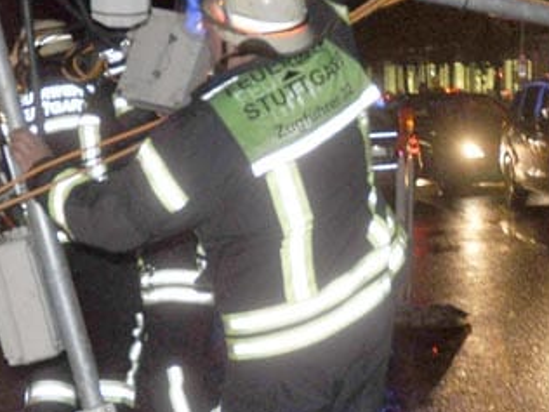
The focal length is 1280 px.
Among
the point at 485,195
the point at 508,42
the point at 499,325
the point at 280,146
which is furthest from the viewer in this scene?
the point at 508,42

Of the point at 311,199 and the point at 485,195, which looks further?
the point at 485,195

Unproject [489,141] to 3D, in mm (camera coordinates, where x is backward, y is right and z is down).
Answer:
(-19305, 3254, -979)

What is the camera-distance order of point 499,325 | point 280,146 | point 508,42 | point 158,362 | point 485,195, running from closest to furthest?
point 280,146
point 158,362
point 499,325
point 485,195
point 508,42

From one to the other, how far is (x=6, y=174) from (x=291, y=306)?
1.40 meters

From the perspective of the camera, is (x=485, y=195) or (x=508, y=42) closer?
(x=485, y=195)

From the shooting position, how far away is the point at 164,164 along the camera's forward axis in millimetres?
3351

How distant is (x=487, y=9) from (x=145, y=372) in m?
2.11

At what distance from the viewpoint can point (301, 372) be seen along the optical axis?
3.51 m

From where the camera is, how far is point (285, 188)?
3.46 m

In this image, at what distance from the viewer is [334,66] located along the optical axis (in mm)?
3576

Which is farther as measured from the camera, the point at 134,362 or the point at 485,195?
the point at 485,195

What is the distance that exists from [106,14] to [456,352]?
516cm

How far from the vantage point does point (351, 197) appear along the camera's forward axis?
11.9 ft

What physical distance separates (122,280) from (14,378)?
7.57ft

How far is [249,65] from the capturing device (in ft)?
11.4

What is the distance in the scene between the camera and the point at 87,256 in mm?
5673

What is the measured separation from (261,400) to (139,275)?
7.33 ft

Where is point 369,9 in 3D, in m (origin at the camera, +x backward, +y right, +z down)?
(-4.63, 0.34, -0.71)

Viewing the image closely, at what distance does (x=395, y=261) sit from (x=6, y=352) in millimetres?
1282

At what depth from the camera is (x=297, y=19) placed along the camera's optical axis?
3520 mm

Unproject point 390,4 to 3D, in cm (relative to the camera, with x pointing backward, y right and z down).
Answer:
(-492, 44, -78)

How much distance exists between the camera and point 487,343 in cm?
873
